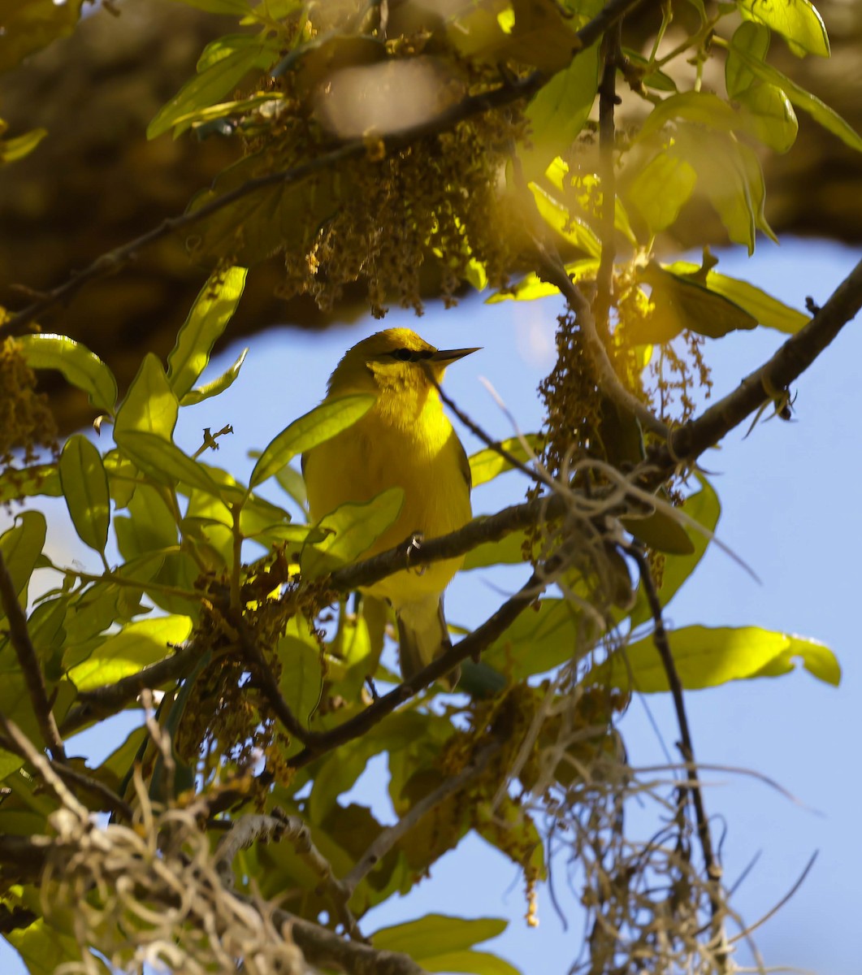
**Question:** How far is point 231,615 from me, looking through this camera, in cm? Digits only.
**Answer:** 43.7

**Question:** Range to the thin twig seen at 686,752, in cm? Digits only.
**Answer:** 39.7

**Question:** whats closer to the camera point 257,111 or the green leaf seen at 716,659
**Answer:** point 257,111

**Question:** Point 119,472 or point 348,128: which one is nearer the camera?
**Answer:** point 348,128

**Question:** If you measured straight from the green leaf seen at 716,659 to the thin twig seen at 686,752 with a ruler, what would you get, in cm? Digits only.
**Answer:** 12.2

